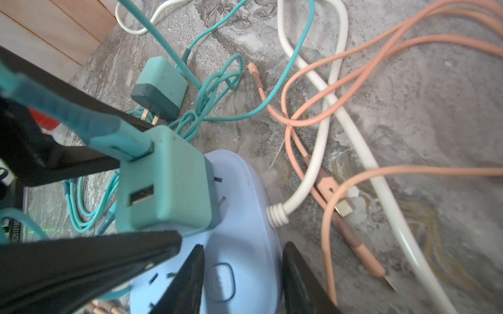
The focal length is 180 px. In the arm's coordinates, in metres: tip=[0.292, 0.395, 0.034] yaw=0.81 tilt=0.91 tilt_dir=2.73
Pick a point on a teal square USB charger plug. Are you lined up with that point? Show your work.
Teal square USB charger plug: at (168, 184)
Going straight down, the gripper lands at: (237, 253)
Gap right in the picture ~ -0.006 m
Gap up in the picture ~ 0.026 m
Picture right, in the arm's axes = (cos(yaw), sin(yaw)) = (cos(0.81), sin(0.81)) = (0.689, 0.724)
Picture up, in the arm's axes = (-sin(yaw), cos(yaw)) = (-0.724, 0.689)
Move = gap right * picture right + gap up * picture up = -0.006 * (0.689, 0.724) + 0.026 * (-0.724, 0.689) = (-0.023, 0.014) m
New position = tip + move = (0.292, 0.395) + (-0.023, 0.014) = (0.269, 0.409) m
Length of the move = sqrt((-0.023)**2 + 0.014**2) = 0.027 m
Lined up (within 0.02 m)? 0.027 >= 0.02, so no
